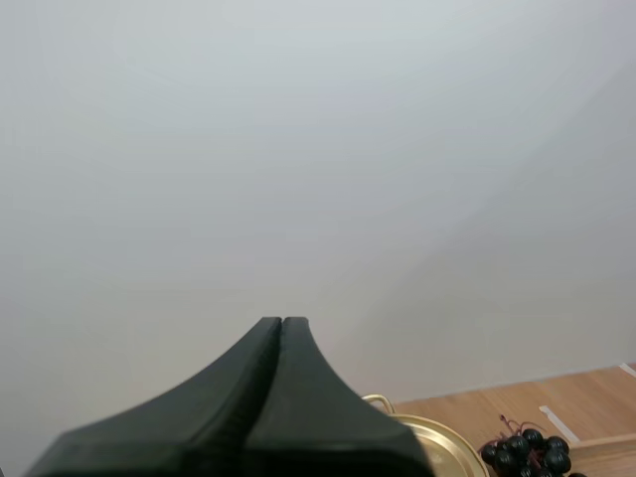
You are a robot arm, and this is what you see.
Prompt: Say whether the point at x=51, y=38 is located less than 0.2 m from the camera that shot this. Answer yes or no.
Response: No.

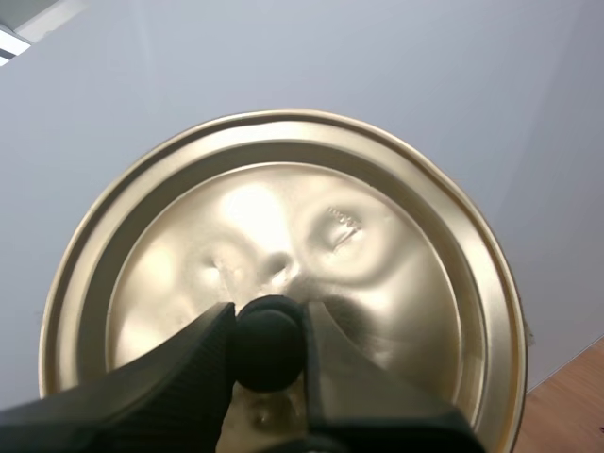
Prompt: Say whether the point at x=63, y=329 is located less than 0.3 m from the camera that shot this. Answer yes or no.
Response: Yes.

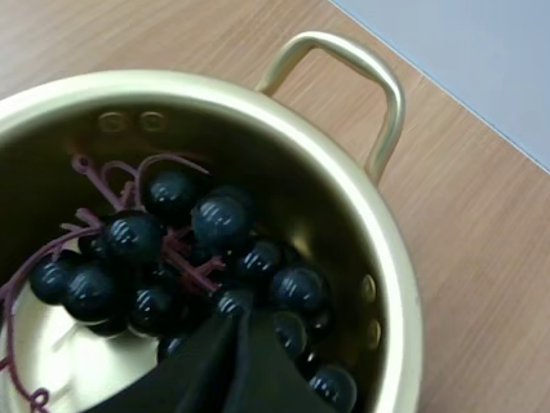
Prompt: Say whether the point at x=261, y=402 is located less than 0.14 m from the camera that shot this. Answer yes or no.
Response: Yes.

